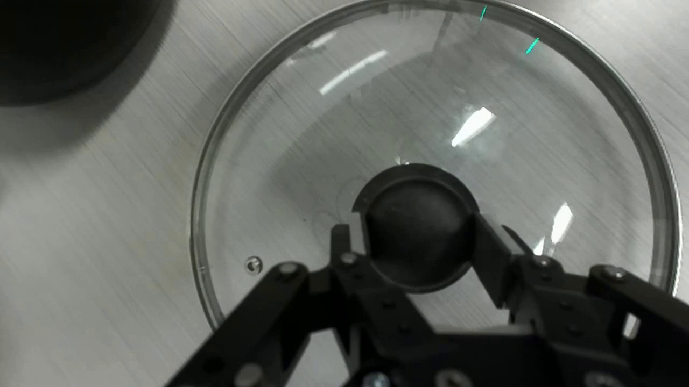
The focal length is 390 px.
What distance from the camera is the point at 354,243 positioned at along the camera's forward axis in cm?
14.0

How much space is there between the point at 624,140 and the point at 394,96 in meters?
0.121

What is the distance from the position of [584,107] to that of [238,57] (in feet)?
0.692

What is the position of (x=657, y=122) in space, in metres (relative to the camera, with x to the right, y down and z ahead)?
(0.164, -0.038, 0.209)

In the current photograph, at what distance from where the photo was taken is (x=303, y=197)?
0.234 metres

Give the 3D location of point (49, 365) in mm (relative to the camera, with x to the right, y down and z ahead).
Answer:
(-241, 139, 321)

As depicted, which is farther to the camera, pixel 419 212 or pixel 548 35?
pixel 548 35

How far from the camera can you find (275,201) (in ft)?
0.773

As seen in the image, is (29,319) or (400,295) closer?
(400,295)

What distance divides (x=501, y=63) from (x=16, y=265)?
0.388 metres

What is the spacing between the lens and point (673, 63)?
20.6 centimetres

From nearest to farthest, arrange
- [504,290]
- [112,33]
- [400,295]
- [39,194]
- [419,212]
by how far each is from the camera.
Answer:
[400,295] < [504,290] < [419,212] < [112,33] < [39,194]

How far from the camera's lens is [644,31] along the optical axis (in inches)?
8.21

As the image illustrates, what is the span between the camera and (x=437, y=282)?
16.0 cm

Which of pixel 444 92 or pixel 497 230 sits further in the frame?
pixel 444 92

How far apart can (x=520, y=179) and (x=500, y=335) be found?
0.136 m

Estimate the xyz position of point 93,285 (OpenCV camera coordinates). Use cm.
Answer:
(-19.4, 6.9, 30.3)

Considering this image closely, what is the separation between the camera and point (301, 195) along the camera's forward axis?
0.768 feet

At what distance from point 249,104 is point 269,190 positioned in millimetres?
52

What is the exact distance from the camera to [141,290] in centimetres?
29.1

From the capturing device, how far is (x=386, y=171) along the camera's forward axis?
0.559 ft

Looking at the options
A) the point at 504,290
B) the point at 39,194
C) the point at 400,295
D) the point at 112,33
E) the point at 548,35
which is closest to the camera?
the point at 400,295
